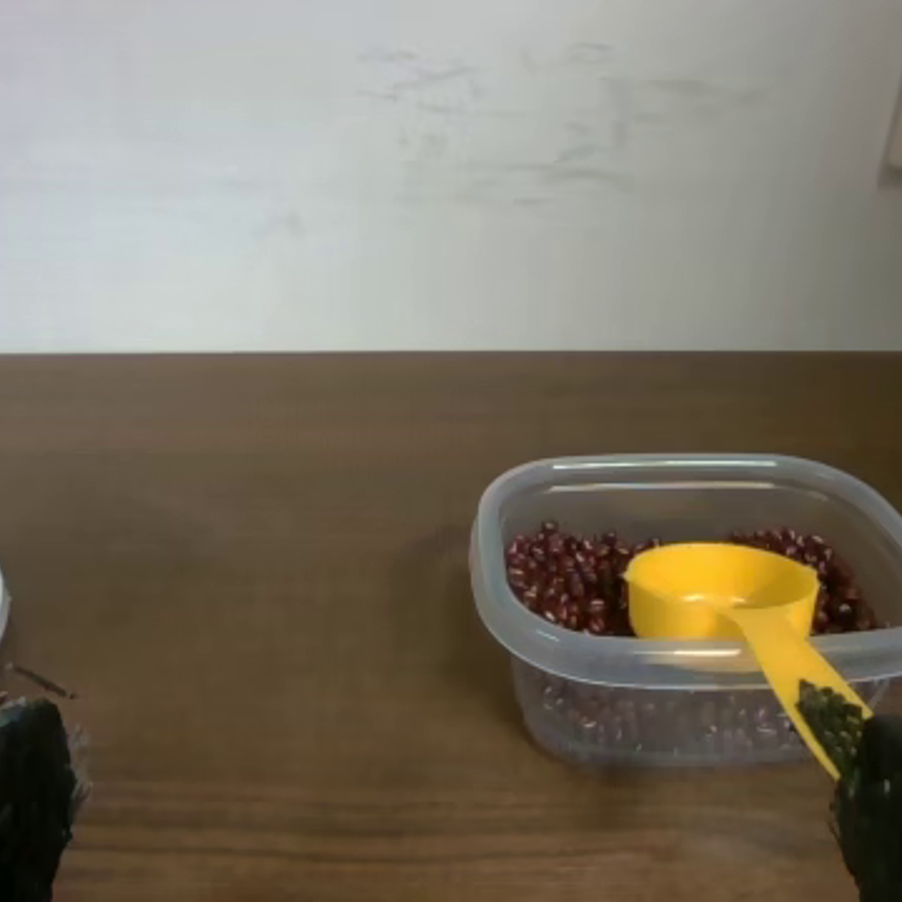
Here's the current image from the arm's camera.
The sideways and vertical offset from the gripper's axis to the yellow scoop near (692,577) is 86 millimetres to the right and 104 millimetres down.
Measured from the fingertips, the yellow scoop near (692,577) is 236 millimetres away.
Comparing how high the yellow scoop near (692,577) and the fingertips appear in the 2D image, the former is higher.
